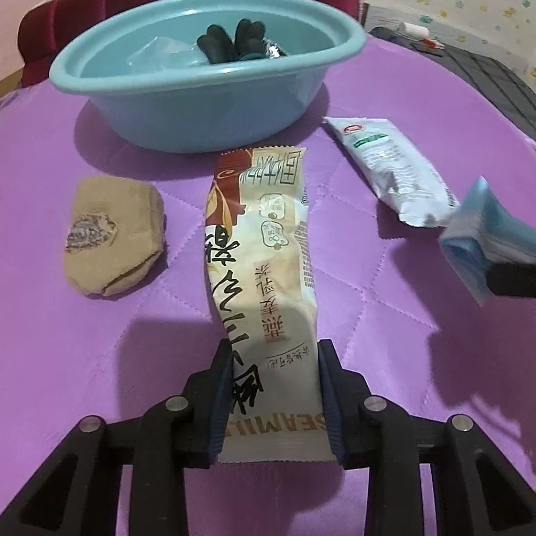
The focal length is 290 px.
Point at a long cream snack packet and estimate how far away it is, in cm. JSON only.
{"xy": [264, 267], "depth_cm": 12.4}
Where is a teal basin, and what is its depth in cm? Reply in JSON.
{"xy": [207, 76], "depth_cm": 11.2}
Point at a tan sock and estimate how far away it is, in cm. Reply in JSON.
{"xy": [111, 234], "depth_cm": 13.5}
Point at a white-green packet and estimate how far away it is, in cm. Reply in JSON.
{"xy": [393, 167], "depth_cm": 18.9}
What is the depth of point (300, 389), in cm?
9.8
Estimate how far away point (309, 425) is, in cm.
9.3
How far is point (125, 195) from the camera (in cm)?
13.9
